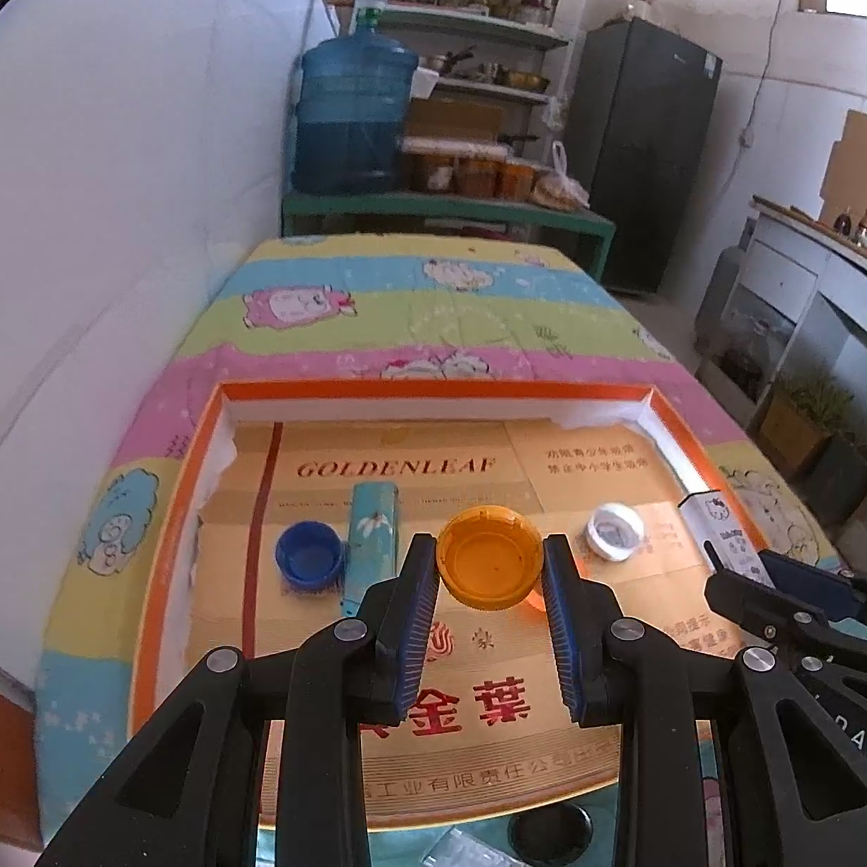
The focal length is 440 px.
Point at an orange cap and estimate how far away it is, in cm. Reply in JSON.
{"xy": [489, 556], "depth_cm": 12.4}
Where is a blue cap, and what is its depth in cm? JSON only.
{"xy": [309, 559], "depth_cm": 17.5}
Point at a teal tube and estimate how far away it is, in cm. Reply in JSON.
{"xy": [371, 530], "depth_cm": 18.9}
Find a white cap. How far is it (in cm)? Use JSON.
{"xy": [616, 531], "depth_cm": 22.1}
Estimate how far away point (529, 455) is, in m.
0.273
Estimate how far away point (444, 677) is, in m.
0.159
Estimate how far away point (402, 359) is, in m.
0.339
